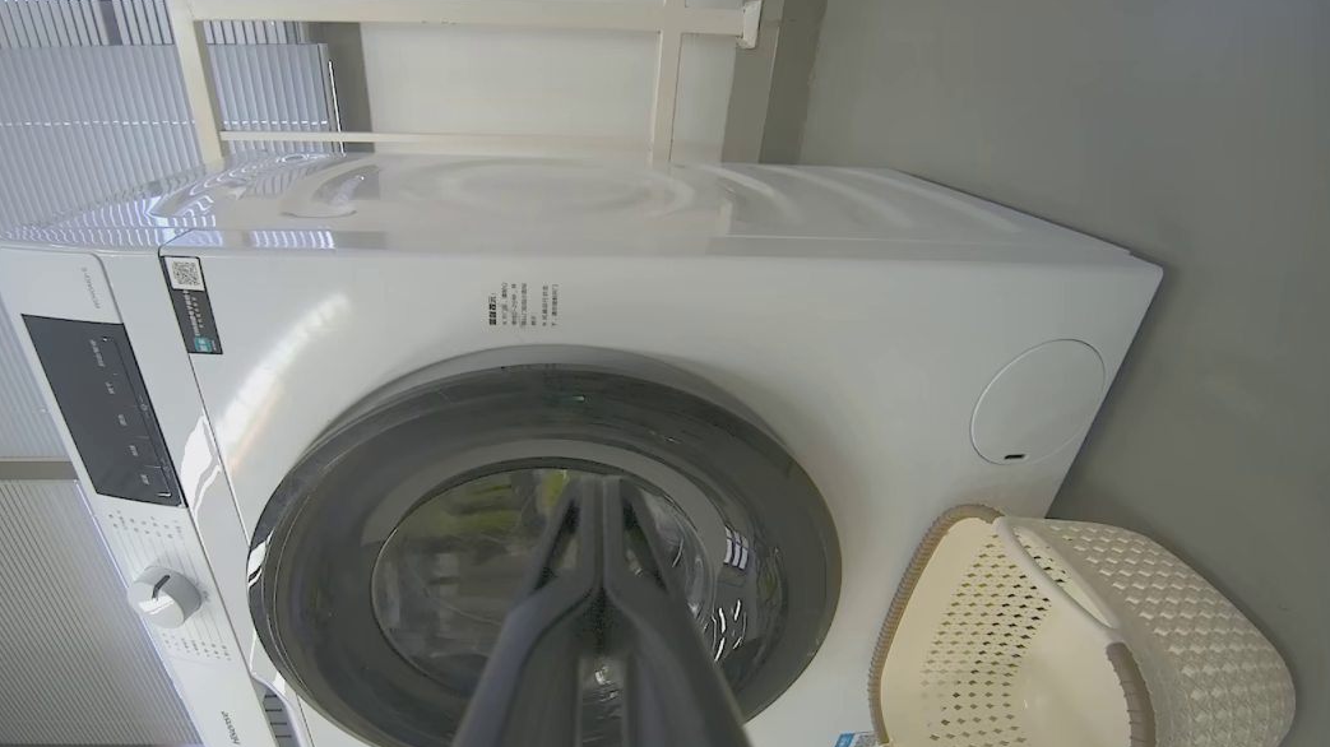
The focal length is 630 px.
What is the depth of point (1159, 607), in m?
0.35
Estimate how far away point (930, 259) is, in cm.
39.4
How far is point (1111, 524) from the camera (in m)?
0.46
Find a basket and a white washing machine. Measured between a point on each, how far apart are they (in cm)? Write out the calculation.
Basket: at (1084, 701), depth ≈ 51.5 cm
White washing machine: at (358, 340), depth ≈ 40.4 cm
Offset in the image plane ≈ 63.9 cm
Depth offset = 51.5 - 40.4 = 11.1 cm
Distance = √(offset in the image plane² + depth offset²) = √(63.9² + 11.1²) = 64.9 cm
